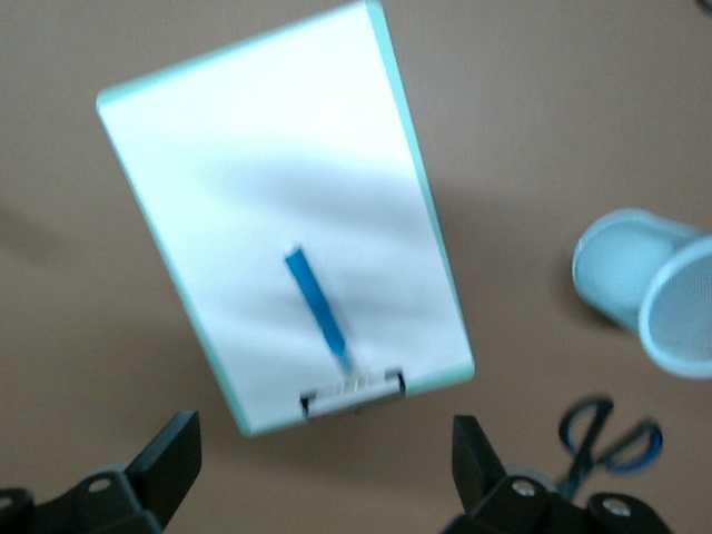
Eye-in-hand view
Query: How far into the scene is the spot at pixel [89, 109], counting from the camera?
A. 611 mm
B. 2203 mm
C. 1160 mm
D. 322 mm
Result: D
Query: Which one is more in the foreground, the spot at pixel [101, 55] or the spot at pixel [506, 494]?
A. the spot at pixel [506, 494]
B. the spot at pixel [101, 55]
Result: A
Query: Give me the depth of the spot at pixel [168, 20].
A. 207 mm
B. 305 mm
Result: B
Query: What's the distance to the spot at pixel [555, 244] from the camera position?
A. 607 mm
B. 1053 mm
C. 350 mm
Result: C
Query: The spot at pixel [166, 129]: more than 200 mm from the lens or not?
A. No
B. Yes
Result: B
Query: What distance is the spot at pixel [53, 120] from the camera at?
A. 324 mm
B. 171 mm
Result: A
